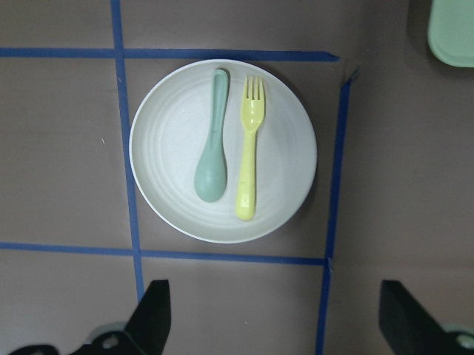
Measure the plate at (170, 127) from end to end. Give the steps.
Real size ~ 20.9 cm
Edge pixels: (129, 151), (316, 151)
Size in the image = 316 - 129 = 187 px
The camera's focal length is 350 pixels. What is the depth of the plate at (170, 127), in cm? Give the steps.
Depth = focal length * real size / size in the image = 350 * 20.9 / 187 = 39.1 cm
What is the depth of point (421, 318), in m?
0.109
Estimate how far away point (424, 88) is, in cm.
36.3
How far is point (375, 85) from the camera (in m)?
0.365
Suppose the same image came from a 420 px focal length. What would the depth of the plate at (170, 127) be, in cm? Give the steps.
Depth = focal length * real size / size in the image = 420 * 20.9 / 187 = 46.9 cm
